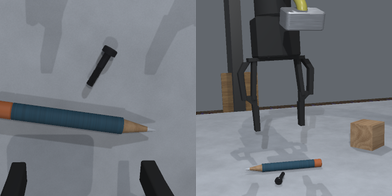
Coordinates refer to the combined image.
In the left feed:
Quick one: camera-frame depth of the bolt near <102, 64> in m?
0.224 m
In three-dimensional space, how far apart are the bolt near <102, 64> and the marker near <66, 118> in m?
0.050 m
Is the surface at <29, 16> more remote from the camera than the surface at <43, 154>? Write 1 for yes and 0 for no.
0
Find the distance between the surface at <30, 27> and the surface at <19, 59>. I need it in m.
0.026 m
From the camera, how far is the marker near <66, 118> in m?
0.231 m
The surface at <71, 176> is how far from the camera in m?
0.265 m
